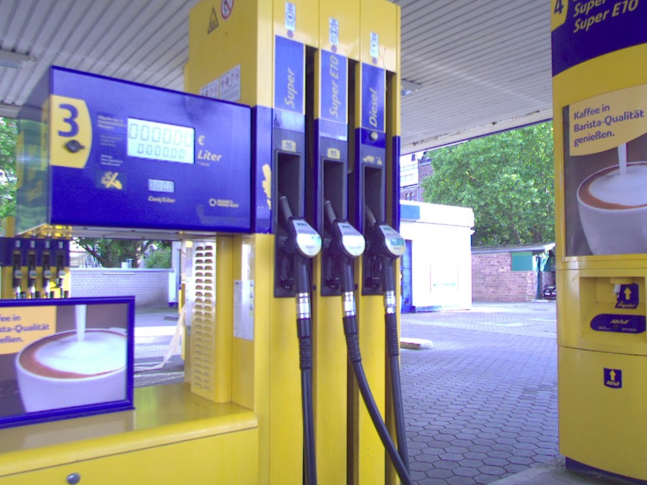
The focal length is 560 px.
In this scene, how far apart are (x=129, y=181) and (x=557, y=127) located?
126 inches

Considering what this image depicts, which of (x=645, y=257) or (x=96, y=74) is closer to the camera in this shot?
(x=96, y=74)

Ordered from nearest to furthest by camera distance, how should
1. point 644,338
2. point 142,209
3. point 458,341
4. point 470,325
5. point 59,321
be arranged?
point 142,209 → point 59,321 → point 458,341 → point 644,338 → point 470,325

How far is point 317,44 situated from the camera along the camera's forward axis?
1505 millimetres

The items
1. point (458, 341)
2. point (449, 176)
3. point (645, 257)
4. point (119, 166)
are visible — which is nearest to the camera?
point (119, 166)

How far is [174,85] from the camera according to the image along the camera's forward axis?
4.34 ft

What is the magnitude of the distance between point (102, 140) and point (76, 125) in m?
0.11

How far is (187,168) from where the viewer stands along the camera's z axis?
4.36 ft

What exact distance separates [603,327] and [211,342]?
13.3m

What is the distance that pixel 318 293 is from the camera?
20.4 metres

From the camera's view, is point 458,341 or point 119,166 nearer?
point 119,166

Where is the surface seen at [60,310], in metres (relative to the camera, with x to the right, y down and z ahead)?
(-3.62, 0.92, 8.04)

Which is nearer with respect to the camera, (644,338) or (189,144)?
(189,144)

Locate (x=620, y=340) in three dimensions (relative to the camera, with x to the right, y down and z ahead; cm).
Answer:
(718, 229, 1309)

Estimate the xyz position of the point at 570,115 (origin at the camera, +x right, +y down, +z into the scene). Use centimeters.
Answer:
(166, -82, 368)

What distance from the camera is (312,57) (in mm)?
1465

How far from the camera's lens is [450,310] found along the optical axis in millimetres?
23750

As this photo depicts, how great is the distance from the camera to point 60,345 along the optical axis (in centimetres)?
802

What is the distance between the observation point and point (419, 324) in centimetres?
1752

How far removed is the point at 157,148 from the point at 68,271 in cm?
682

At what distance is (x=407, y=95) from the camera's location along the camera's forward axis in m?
1.75

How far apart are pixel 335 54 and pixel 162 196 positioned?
62cm

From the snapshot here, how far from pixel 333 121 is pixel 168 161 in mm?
468
